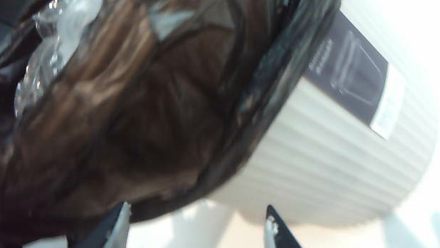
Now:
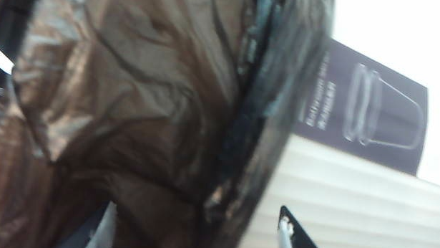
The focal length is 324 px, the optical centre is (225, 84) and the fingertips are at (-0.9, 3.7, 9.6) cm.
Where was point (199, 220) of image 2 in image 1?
[228, 124]
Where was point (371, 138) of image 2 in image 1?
[347, 89]
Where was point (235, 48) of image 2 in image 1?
out of view
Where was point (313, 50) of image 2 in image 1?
[330, 8]
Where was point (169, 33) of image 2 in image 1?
out of view
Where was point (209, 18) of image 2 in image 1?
out of view
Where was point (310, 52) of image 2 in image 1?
[329, 8]
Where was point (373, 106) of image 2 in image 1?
[353, 65]
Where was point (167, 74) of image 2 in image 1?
out of view
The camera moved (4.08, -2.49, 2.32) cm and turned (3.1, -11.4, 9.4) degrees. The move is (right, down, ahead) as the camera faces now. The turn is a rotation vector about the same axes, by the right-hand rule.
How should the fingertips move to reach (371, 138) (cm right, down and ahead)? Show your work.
Same point in image 1: (347, 89)
Lens distortion: small
With the camera's turn undone = (347, 89) rotated by (-3.1, 11.4, -9.4) degrees = (428, 80)
Parallax in y = 80 - 138 = -58 px
Pixels from centre = 80 - 84 = -4 px
Depth = (focal length × move down - pixels from centre × move ahead) / parallax = (324 × (-2.49) - (-4) × 2.32) / (-58) = (-806.76 - (-9.28)) / (-58) = -797.48 / (-58) = 13.7 cm
Right of the camera = (x - centre x) × depth / focal length = (371 - 225) × 13.7 / 324 = 6.2 cm
Down from the camera = (y - centre y) × depth / focal length = (138 - 84) × 13.7 / 324 = 2.3 cm
Offset = (right, down, depth) - fingertips = (6.2, 2.3, 13.7) - (-0.9, 3.7, 9.6) = (7.1, -1.4, 4.1) cm
Would closing now pinch that exact spot? no
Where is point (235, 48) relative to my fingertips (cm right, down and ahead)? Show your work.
Same point in image 1: out of view, so can't triangulate
Depth ≈ 10.2 cm
Right of the camera = (x - centre x) × depth / focal length = (235 - 225) × 10.2 / 324 = 0.3 cm
Down from the camera = (y - centre y) × depth / focal length = (48 - 84) × 10.2 / 324 = -1.1 cm
Offset = (right, down, depth) - fingertips = (0.3, -1.1, 10.2) - (-0.9, 3.7, 9.6) = (1.2, -4.8, 0.6) cm
Would closing now pinch that exact spot? no
